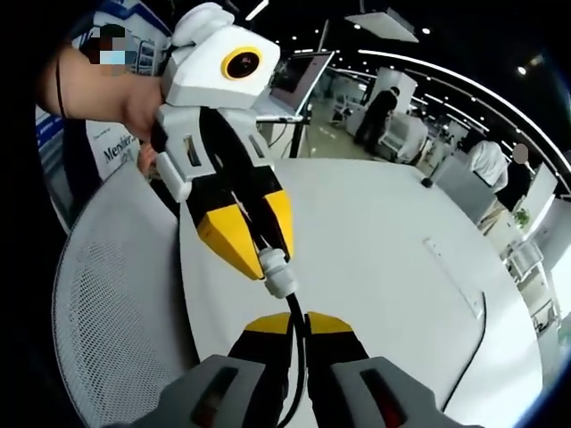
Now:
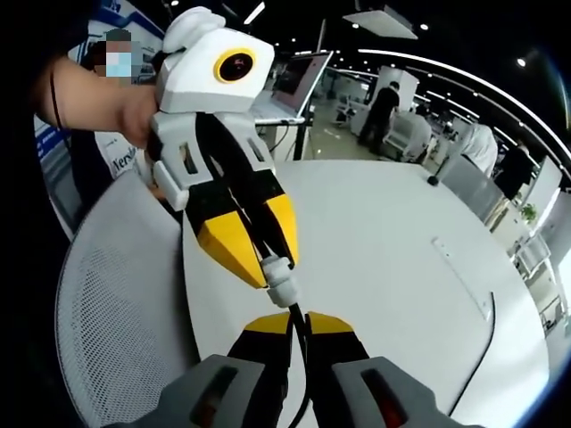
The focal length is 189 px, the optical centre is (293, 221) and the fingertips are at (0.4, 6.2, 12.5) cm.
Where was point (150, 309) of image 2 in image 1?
[147, 305]
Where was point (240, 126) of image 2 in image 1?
[242, 122]
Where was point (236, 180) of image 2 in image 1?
[237, 175]
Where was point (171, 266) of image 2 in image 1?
[168, 259]
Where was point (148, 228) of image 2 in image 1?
[145, 220]
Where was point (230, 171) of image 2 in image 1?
[231, 165]
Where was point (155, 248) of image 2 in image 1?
[152, 240]
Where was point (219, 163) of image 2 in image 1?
[221, 157]
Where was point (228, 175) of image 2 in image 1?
[230, 169]
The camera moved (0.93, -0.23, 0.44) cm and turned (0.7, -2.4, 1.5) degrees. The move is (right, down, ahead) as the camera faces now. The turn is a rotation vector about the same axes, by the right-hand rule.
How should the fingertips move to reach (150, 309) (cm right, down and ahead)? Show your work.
In image 1: (147, 305)
Lens distortion: too large to triangulate
Depth ≈ 17.9 cm
Right of the camera ≈ -19.2 cm
Down from the camera ≈ 12.0 cm
From the fingertips = (right, down, depth) − fingertips = (-19.2, 12.0, 17.9) − (0.4, 6.2, 12.5) = (-19.6, 5.8, 5.4) cm
If I closed now, would that point be between the fingertips? no
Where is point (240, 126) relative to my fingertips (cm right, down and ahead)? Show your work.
In image 1: (242, 122)
Lens distortion: too large to triangulate
Depth ≈ 13.3 cm
Right of the camera ≈ -4.2 cm
Down from the camera ≈ -7.6 cm
From the fingertips = (right, down, depth) − fingertips = (-4.2, -7.6, 13.3) − (0.4, 6.2, 12.5) = (-4.6, -13.8, 0.8) cm
If I closed now, would that point be between the fingertips? no
